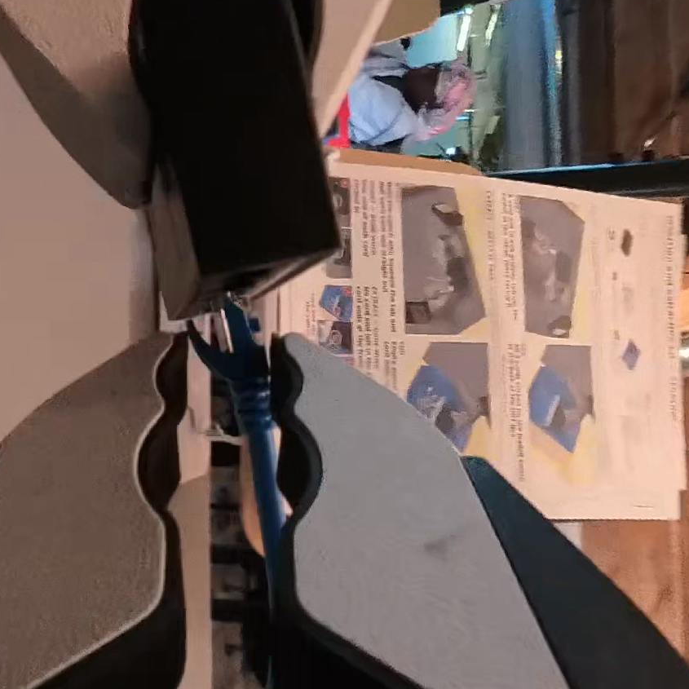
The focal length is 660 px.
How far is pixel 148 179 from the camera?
4.49 inches

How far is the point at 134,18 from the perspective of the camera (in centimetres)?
9.6

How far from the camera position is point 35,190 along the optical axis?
13.46 inches

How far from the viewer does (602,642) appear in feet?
0.240

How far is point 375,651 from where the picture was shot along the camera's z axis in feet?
0.222

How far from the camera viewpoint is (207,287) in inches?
4.14

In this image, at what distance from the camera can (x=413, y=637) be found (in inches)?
2.76
